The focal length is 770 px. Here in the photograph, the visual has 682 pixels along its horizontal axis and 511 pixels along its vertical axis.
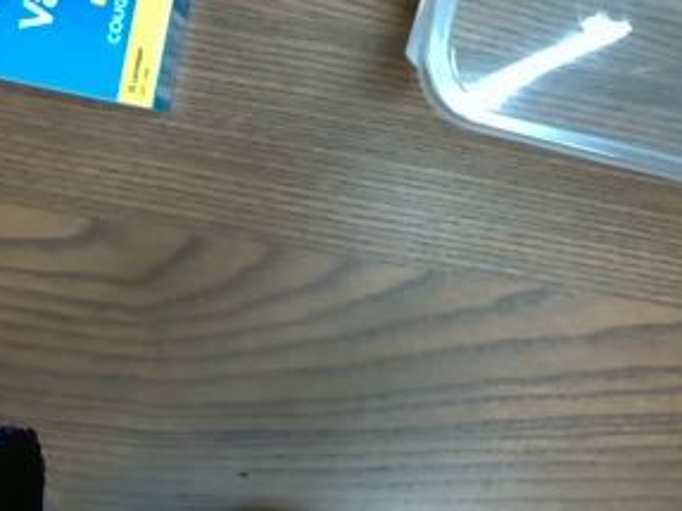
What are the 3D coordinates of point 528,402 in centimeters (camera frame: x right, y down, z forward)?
(7.8, 6.1, 31.9)

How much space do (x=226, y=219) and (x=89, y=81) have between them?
72mm

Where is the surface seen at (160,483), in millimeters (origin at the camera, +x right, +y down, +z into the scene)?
(-71, 90, 320)

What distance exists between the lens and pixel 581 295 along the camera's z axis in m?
0.32

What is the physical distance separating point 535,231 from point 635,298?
0.05m

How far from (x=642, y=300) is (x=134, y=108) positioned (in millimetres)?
221

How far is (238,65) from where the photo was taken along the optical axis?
0.30m

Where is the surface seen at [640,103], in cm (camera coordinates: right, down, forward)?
(12.4, -6.3, 30.7)

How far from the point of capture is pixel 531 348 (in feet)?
1.04

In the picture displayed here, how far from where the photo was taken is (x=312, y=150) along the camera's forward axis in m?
0.31

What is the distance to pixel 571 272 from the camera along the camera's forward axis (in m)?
0.31

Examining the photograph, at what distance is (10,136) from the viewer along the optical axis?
1.001 feet

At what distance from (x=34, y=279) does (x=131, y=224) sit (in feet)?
0.14

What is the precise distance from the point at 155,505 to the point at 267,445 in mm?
49

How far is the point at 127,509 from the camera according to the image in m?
0.32

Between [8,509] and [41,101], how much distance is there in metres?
0.24

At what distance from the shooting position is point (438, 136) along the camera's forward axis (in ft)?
1.01

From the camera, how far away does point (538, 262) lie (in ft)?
1.03
